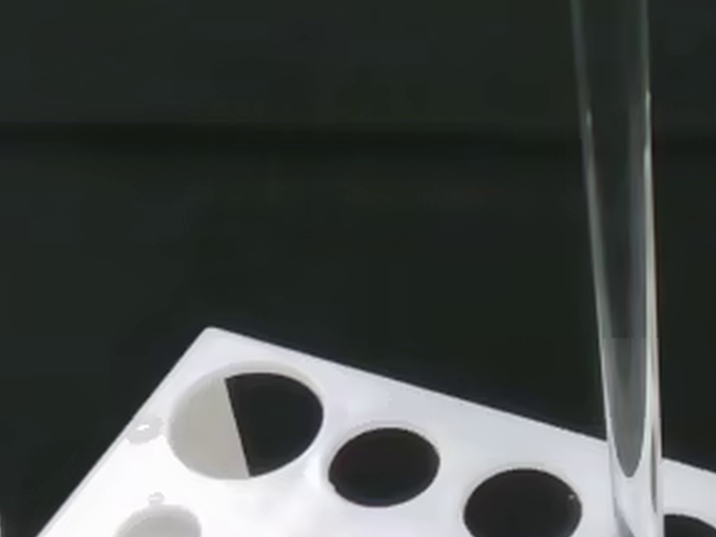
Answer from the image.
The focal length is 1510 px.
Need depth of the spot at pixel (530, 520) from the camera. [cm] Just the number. 28.9
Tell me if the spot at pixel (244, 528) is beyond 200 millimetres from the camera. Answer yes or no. yes
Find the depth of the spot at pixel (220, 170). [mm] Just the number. 516
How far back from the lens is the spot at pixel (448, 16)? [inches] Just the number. 22.5
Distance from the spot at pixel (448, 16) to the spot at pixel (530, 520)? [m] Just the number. 0.316
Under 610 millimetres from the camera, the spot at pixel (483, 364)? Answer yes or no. yes
